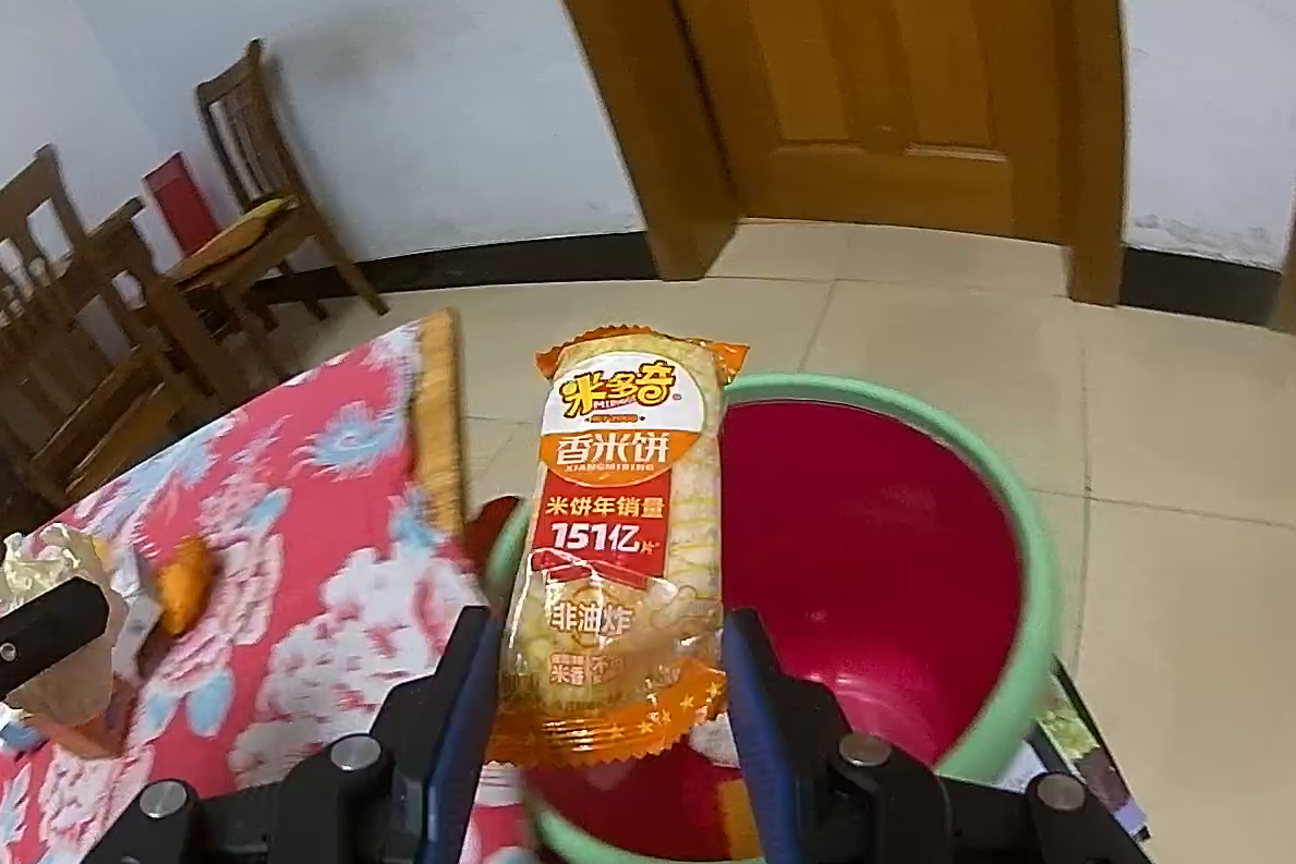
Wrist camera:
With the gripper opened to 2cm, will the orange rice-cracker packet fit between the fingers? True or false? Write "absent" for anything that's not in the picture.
false

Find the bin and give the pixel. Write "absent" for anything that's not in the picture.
x=870, y=550

